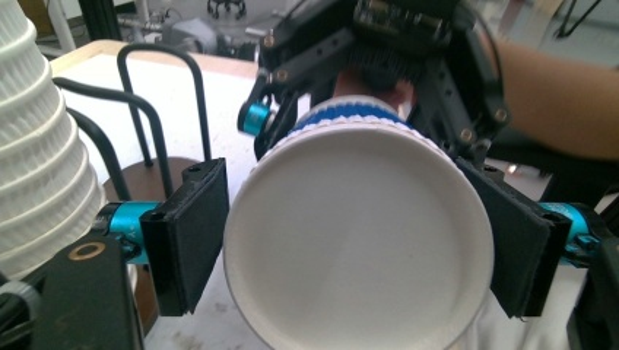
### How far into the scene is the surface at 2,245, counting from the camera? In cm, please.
12.5 cm

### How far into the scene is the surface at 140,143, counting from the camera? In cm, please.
29.4 cm

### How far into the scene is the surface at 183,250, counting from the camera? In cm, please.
7.3 cm

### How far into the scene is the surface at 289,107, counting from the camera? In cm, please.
16.0 cm

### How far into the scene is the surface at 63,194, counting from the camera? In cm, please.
13.8 cm

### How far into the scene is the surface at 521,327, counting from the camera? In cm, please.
23.8 cm

